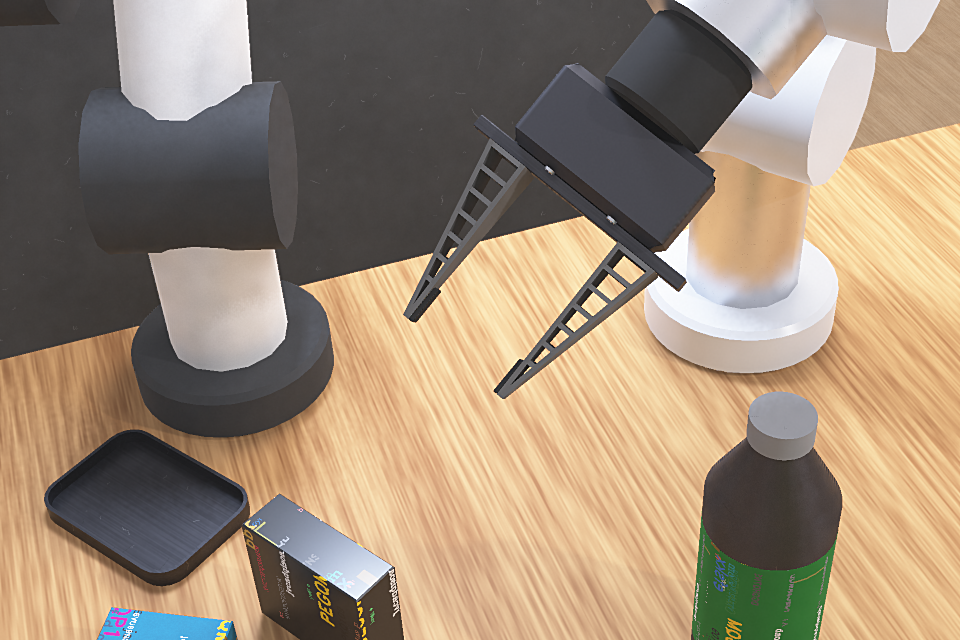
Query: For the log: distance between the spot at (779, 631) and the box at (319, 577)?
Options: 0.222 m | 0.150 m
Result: 0.222 m
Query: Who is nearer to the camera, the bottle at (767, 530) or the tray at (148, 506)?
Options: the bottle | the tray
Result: the bottle
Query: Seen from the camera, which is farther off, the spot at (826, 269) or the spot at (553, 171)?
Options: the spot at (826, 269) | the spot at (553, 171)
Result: the spot at (826, 269)
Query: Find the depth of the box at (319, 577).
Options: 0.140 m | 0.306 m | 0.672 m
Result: 0.672 m
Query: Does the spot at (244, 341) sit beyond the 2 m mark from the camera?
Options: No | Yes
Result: No
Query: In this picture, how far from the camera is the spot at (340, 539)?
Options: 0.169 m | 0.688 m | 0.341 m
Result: 0.688 m
